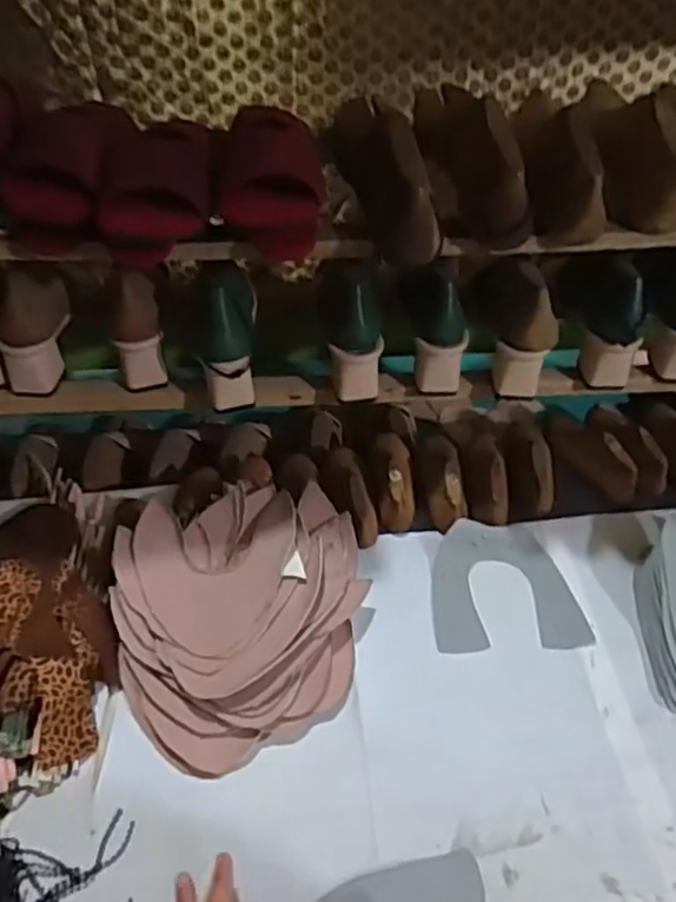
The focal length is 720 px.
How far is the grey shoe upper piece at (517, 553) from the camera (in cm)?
74.5
